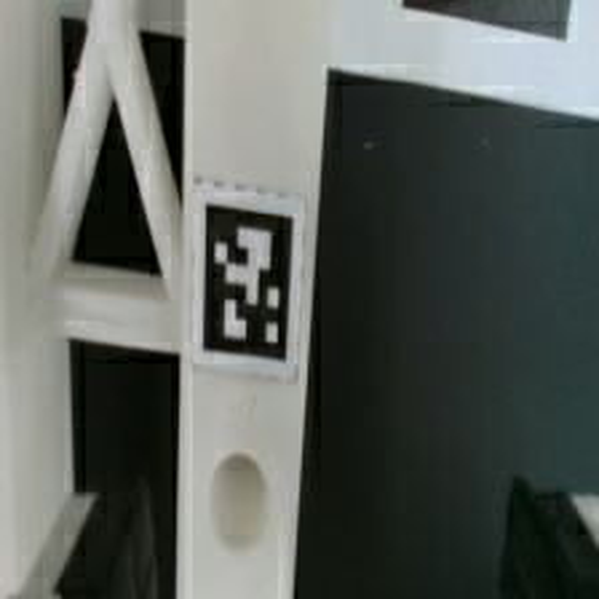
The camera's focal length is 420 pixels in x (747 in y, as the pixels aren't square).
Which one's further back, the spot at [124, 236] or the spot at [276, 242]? spot at [124, 236]
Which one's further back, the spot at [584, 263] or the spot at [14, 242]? spot at [584, 263]
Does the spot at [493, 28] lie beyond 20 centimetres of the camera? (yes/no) no
